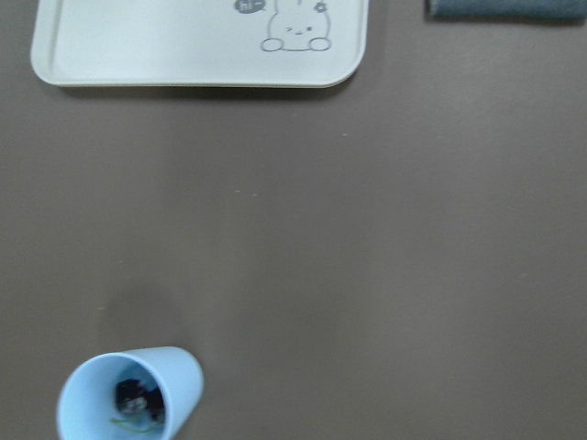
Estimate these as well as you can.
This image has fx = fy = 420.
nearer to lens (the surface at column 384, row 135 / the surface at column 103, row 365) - the surface at column 103, row 365
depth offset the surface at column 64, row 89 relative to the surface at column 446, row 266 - 7.1 centimeters
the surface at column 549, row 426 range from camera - 29.9 centimeters
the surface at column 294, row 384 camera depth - 33.0 centimeters
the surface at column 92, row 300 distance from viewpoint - 36.5 centimeters
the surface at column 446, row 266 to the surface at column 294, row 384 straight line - 14.8 centimeters
